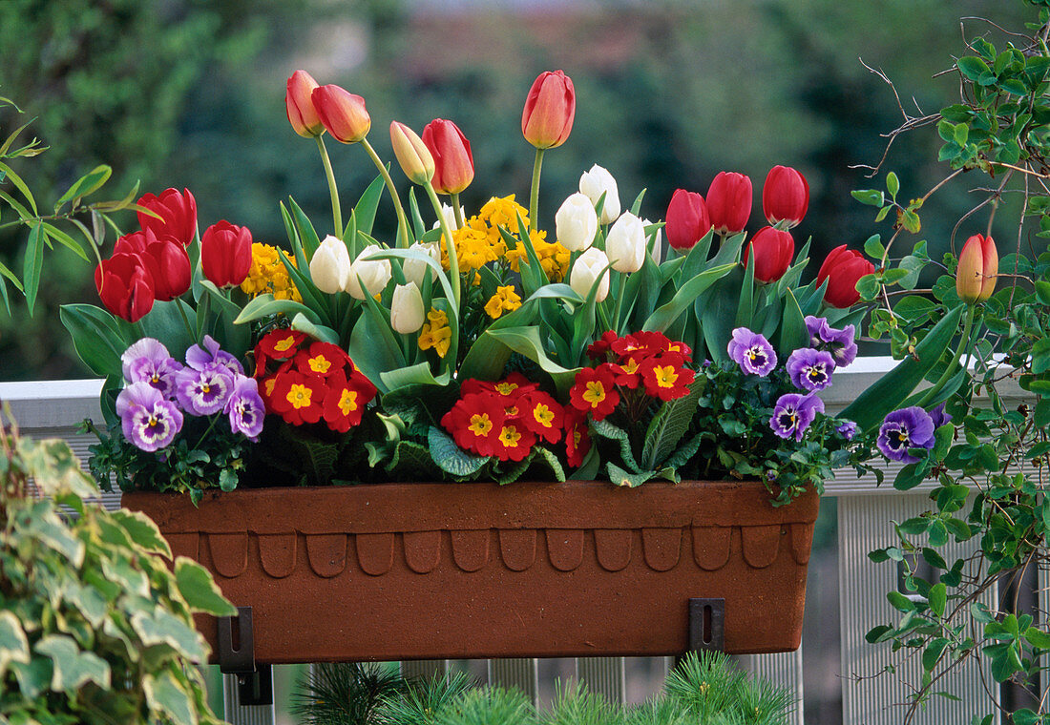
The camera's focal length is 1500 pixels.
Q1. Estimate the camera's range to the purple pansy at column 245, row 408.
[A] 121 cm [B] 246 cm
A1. [A]

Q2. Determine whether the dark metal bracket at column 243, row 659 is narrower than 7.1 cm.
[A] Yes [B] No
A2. [A]

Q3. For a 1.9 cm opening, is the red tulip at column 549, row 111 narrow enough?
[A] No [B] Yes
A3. [A]

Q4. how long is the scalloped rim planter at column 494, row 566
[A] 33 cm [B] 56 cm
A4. [B]

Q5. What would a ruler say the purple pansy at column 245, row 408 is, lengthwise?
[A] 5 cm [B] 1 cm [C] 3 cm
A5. [A]

